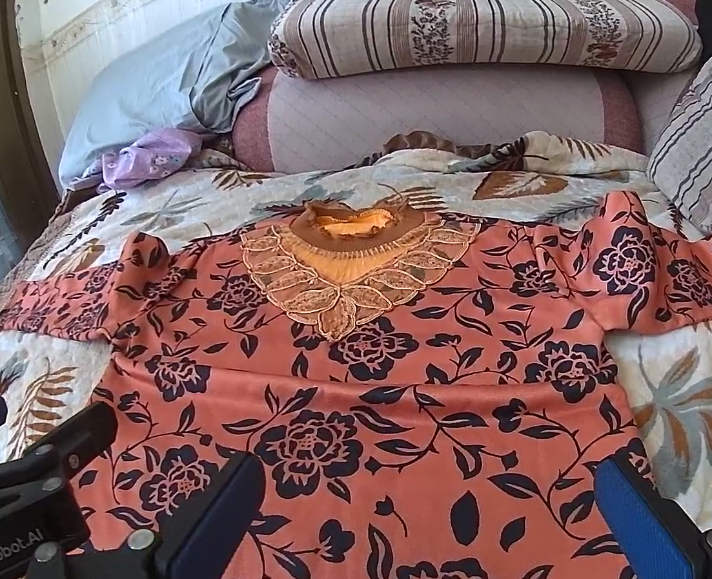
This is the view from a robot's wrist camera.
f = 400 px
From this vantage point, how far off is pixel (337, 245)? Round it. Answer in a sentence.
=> Its depth is about 46 centimeters.
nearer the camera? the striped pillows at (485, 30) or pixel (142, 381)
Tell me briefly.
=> Pixel (142, 381).
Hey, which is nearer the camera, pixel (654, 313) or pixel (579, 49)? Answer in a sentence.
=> Pixel (654, 313) is in front.
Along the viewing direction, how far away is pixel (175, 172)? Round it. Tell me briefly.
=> Depth: 73 centimeters.
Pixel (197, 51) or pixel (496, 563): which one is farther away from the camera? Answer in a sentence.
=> It would be pixel (197, 51).
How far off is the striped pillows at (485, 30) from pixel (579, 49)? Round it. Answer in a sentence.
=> They're about 17 centimeters apart.
